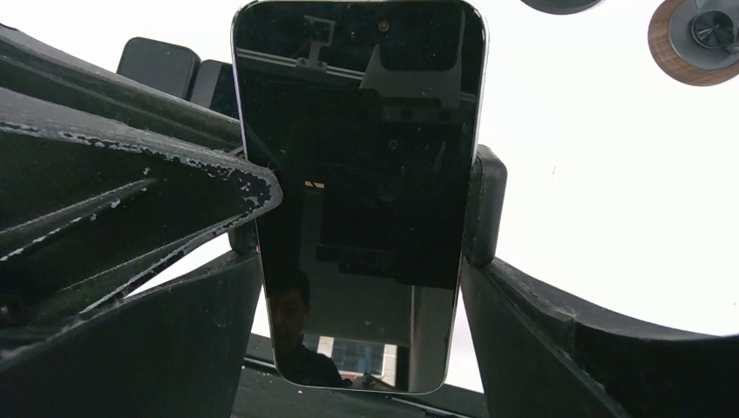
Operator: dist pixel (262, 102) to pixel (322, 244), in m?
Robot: 0.049 m
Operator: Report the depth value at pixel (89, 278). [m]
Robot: 0.097 m
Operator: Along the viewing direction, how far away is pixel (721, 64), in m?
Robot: 0.337 m
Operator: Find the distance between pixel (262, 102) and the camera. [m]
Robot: 0.108 m
